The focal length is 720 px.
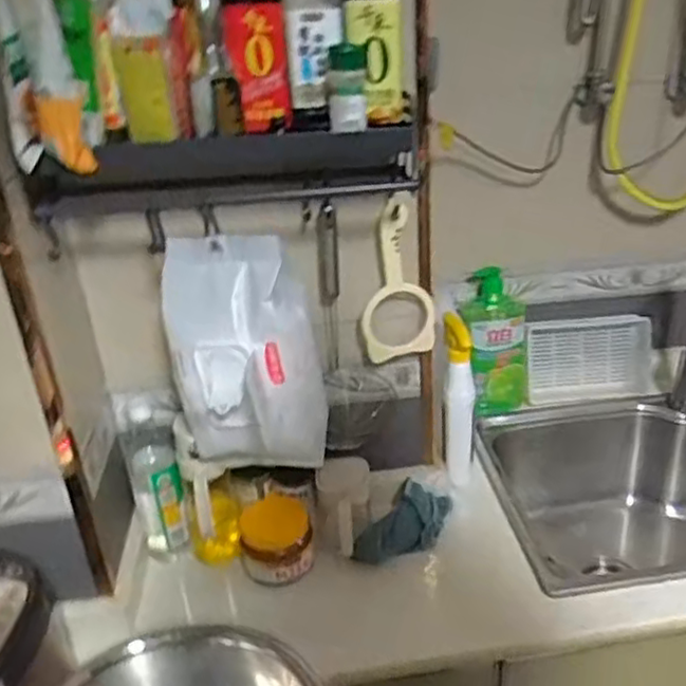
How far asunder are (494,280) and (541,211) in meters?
0.14

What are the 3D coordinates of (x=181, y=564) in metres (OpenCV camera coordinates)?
(-0.223, 0.308, 1.002)

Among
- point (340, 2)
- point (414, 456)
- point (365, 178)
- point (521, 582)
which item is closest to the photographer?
point (340, 2)

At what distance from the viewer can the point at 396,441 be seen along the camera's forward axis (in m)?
1.03

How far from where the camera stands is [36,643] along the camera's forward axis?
2.367 ft

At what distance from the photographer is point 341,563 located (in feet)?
3.09

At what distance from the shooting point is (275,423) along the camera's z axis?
799 mm

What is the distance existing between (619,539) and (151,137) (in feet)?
3.59

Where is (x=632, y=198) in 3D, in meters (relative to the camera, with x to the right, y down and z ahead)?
(0.471, -0.235, 1.156)

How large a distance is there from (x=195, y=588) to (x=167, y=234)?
0.51 meters

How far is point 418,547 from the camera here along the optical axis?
0.96 m

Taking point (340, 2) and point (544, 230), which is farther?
point (544, 230)

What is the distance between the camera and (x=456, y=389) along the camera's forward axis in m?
1.04

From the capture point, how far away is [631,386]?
1.30 metres

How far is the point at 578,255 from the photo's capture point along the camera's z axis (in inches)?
52.09

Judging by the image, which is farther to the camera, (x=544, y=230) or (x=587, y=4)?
(x=544, y=230)

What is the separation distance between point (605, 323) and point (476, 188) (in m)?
0.34

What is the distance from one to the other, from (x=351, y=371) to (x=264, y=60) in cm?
40.5

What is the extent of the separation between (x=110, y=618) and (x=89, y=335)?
341mm

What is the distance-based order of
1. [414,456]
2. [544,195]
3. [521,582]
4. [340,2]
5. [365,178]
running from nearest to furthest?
1. [340,2]
2. [365,178]
3. [521,582]
4. [414,456]
5. [544,195]

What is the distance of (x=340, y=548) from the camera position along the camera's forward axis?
0.96m

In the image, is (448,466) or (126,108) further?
(448,466)

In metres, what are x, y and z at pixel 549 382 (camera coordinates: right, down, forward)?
(0.377, 0.072, 1.297)
